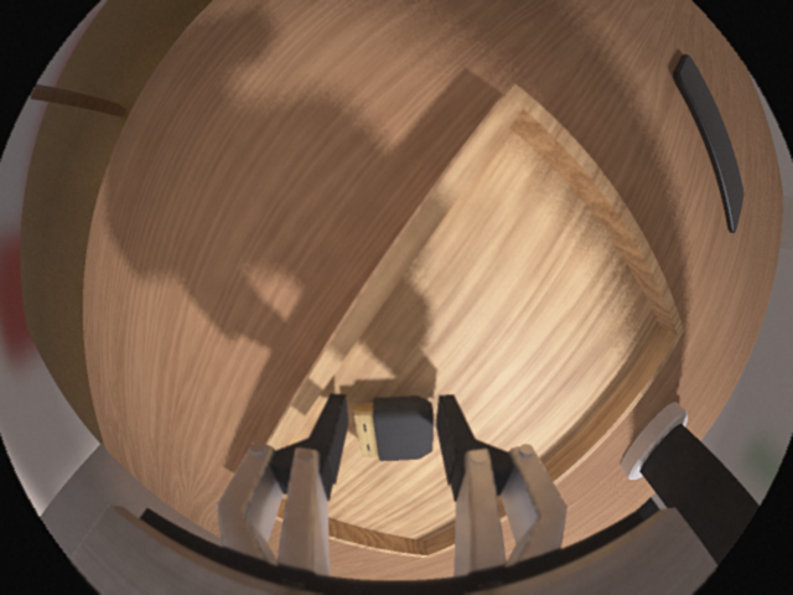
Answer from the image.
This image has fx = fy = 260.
Query: In this wrist-cam shot, is the tray at (493, 326) on the left or the right side of the fingers?
Result: right
Query: Which is nearer the fingertip pads, the surface at (238, 404) or the plug at (395, 428)?
Result: the plug at (395, 428)
Query: Should the hand be moved left or right to match up with the surface at (197, 198)?
Result: left
Query: What's the horizontal offset of the surface at (291, 331) from the tool tip in this view?
Result: left: 0.041 meters
